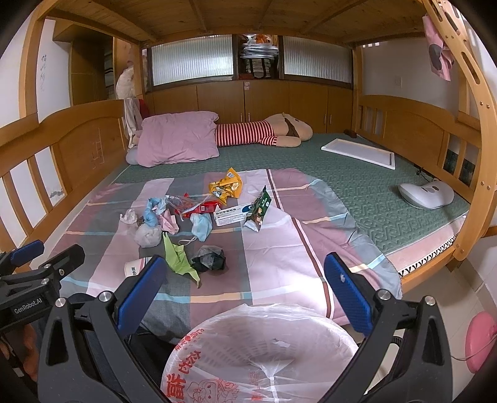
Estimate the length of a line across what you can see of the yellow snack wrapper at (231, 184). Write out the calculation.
Real span ≈ 10.0 cm
Edge pixels: (216, 196), (240, 178)
Span in pixels = √((240 - 216)² + (196 - 178)²) = 30 px
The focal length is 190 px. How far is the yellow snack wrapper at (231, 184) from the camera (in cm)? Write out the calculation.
Distance = focal length · real span / span in pixels = 190 · 10.0 / 30 = 63.3 cm
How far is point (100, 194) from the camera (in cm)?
72.1
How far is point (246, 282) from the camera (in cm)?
36.0
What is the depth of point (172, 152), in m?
0.965
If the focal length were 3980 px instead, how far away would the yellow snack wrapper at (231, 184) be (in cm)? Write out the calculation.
Distance = focal length · real span / span in pixels = 3980 · 10.0 / 30 = 1326.7 cm
